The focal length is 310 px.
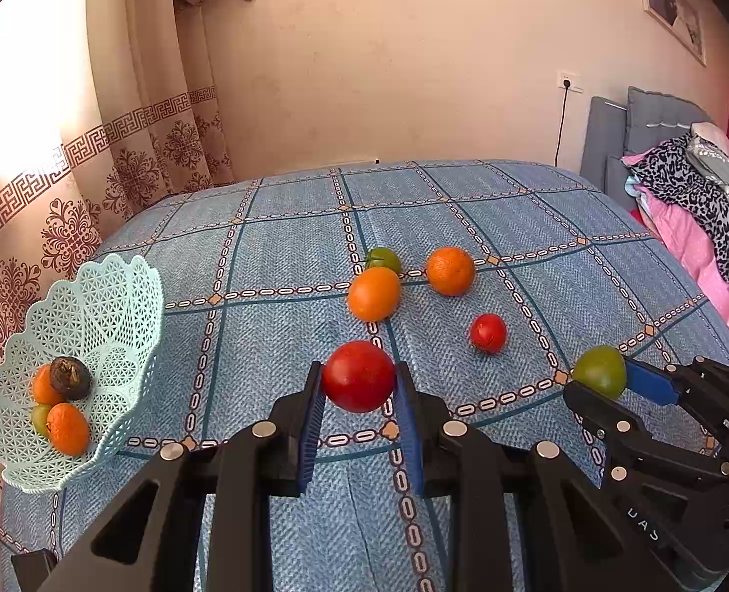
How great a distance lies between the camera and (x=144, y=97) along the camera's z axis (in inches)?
17.62

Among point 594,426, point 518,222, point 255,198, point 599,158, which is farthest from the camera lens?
point 599,158

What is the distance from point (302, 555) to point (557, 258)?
324mm

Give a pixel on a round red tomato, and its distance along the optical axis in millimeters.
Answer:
(358, 376), 106 millimeters

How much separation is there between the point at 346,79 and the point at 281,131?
0.314m

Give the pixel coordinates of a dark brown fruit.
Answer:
[70,377]

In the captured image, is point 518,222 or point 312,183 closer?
point 518,222

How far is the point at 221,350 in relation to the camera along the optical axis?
20.5 cm

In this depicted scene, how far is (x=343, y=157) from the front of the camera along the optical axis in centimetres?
113.3

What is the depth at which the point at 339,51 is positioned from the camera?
84.1 centimetres

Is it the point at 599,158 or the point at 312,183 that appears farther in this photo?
the point at 599,158

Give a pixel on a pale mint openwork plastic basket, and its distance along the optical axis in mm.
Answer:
(105,296), 211 mm

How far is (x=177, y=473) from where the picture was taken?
0.055 m

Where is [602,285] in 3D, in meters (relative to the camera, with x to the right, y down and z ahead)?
(0.236, -0.010, 0.238)

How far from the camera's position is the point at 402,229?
0.310m

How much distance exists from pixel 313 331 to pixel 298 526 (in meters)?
0.136

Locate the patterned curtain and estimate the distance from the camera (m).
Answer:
[125,166], 0.460 m

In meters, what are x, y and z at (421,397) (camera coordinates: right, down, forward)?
(0.018, 0.033, 0.095)

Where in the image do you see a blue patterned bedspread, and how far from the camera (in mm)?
[280,266], 272 mm

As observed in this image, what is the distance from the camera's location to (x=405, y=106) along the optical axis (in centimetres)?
101.9

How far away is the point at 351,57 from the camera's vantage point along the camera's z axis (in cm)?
86.5
